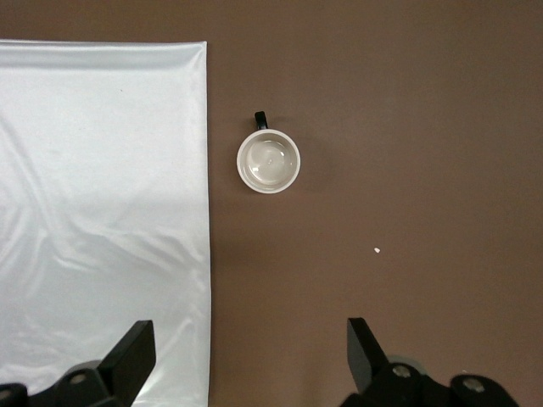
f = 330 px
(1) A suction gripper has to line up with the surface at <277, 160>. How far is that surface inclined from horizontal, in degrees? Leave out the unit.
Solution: 3
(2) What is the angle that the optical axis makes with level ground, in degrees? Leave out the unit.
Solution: 83
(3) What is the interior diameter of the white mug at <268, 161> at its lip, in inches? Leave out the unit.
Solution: 3.6
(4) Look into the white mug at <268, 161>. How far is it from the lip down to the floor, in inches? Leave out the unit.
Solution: 2.6
